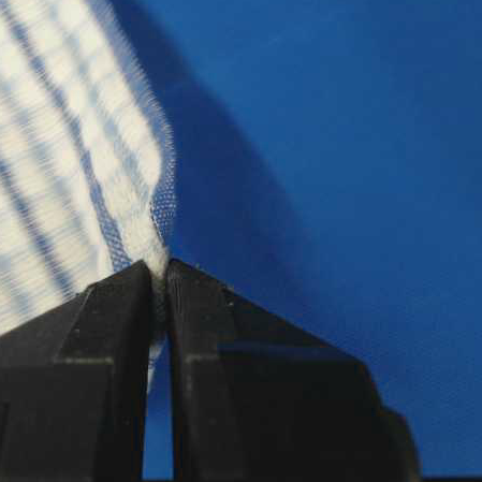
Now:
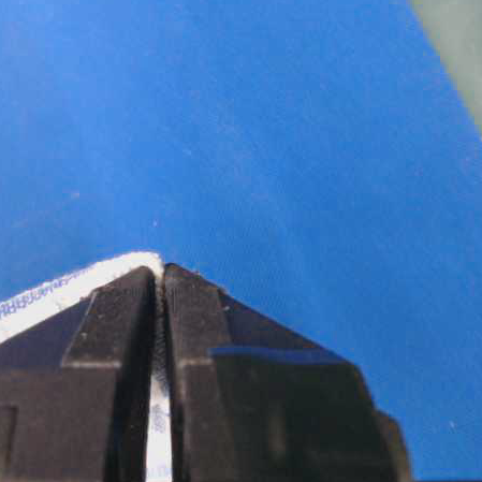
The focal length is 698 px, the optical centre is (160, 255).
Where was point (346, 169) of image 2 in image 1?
out of view
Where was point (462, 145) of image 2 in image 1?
out of view
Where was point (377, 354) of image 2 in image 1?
out of view
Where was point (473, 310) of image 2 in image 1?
out of view
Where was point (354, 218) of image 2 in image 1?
out of view
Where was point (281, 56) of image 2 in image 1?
out of view
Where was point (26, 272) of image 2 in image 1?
out of view
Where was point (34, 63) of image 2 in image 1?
out of view
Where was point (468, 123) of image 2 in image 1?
out of view
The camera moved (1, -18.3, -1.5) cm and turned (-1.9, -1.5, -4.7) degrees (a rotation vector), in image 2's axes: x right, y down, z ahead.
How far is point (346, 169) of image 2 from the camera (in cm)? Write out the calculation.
Same point in image 1: out of view, so can't triangulate
Estimated depth ≈ 27.9 cm
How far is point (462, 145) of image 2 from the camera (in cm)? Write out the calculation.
Same point in image 1: out of view, so can't triangulate
Estimated depth ≈ 28.2 cm
